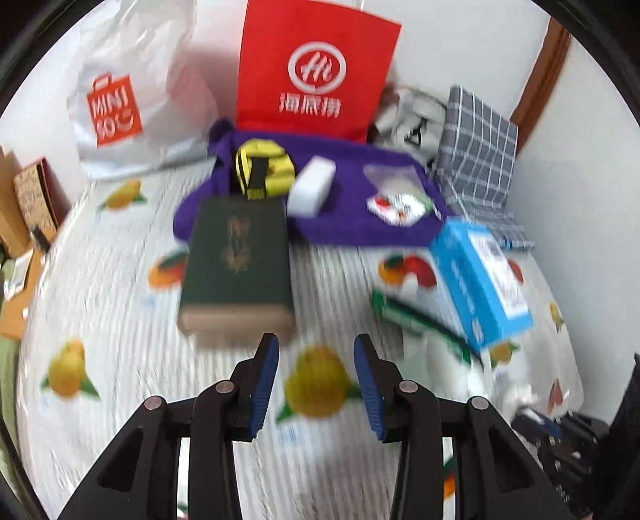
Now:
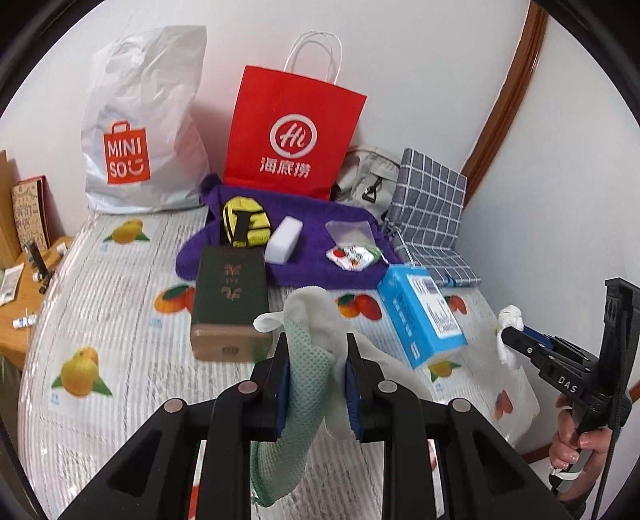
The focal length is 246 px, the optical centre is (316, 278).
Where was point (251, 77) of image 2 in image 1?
[257, 8]
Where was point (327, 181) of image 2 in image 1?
[362, 119]
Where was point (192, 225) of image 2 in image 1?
[198, 178]
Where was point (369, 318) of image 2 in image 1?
[422, 286]
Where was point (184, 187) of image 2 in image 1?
[188, 137]
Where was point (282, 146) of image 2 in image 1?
[304, 80]
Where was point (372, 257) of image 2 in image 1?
[423, 209]
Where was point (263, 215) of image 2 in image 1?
[285, 158]
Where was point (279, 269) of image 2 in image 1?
[307, 223]
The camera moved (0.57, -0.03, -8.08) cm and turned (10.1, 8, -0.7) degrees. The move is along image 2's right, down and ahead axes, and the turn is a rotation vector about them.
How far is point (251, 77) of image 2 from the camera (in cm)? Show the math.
Same point in image 1: (257, 8)
Lens distortion: too large to triangulate
Depth by eye ≈ 29.0 cm
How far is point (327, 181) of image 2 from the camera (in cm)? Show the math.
Same point in image 1: (362, 119)
Lens distortion: too large to triangulate
Depth by eye ≈ 47.5 cm
